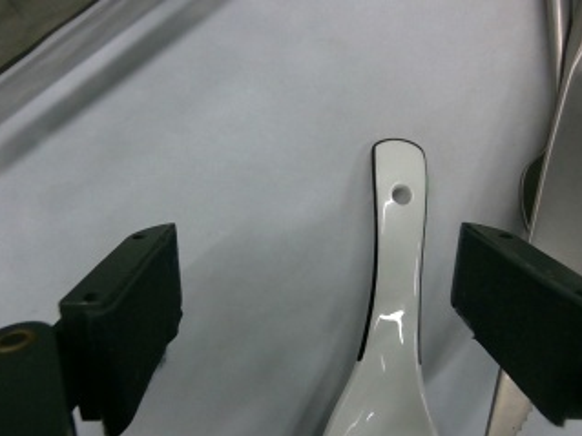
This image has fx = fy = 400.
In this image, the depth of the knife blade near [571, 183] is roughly 12 cm.
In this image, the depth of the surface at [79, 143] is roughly 13 cm.
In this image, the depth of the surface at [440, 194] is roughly 13 cm.
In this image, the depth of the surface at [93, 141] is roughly 13 cm.
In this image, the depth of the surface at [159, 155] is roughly 13 cm.
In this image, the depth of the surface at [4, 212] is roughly 12 cm.
